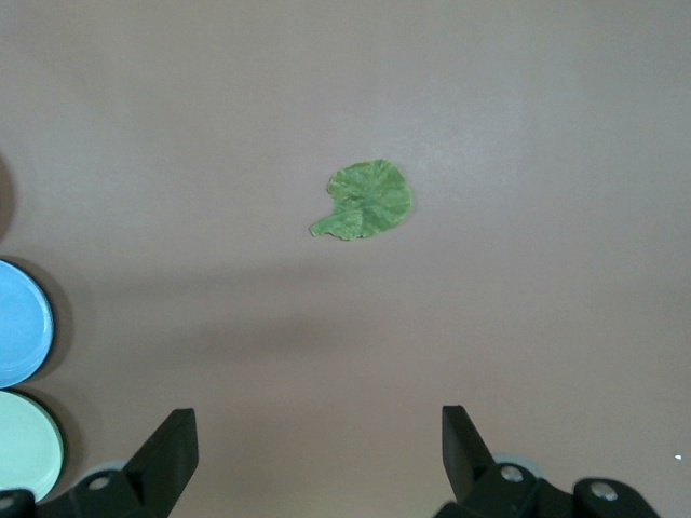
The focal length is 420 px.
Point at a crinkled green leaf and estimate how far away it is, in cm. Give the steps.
Position in the image: (370, 193)
Edge pixels: (346, 168), (368, 236)
Apparent size = √((368 - 346)² + (236 - 168)²) = 71 px
True size ≈ 10.0 cm
Depth = focal length × true size / apparent size = 420 × 10.0 / 71 = 59.2 cm
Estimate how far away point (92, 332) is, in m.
0.625
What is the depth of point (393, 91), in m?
0.569
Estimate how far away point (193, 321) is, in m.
0.619
